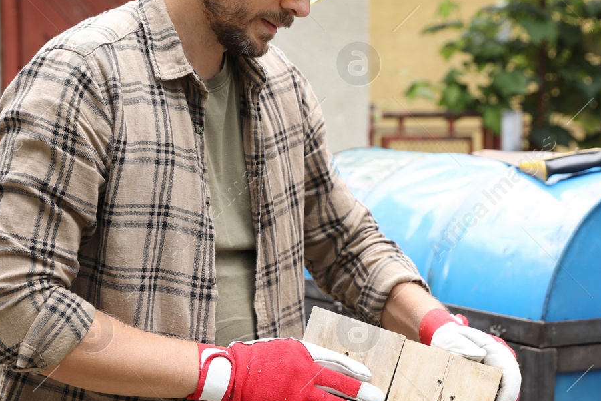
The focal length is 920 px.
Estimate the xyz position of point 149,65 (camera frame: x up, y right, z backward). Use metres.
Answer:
(0.26, -0.29, -1.73)

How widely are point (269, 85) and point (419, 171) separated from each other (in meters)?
1.48

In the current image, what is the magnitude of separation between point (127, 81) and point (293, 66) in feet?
1.89

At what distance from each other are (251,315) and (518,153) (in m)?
1.69

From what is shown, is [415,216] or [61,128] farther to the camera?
[415,216]

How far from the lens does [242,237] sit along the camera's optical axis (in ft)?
6.09

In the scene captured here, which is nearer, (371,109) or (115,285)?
(115,285)

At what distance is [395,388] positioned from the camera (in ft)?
5.73

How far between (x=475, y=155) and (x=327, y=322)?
67.6 inches

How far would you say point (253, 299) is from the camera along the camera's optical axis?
1876 millimetres

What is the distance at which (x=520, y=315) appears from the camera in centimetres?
263

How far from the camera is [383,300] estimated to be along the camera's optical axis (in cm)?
211

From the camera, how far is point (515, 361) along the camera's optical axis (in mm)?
1939

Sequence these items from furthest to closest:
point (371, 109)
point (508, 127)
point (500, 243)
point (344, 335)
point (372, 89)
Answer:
1. point (372, 89)
2. point (371, 109)
3. point (508, 127)
4. point (500, 243)
5. point (344, 335)

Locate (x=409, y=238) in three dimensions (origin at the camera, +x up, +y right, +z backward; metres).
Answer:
(-0.13, 0.36, -3.07)

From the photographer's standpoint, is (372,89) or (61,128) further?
(372,89)

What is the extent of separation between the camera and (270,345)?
166 cm

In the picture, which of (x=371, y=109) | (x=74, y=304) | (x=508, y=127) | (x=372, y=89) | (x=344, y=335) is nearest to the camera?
(x=74, y=304)

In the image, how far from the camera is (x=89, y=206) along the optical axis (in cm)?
156

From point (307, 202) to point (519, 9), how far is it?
4700mm

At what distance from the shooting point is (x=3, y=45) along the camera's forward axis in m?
4.95

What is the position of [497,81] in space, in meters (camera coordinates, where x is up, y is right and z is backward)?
(0.82, 1.35, -6.45)

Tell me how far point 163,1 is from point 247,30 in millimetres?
183
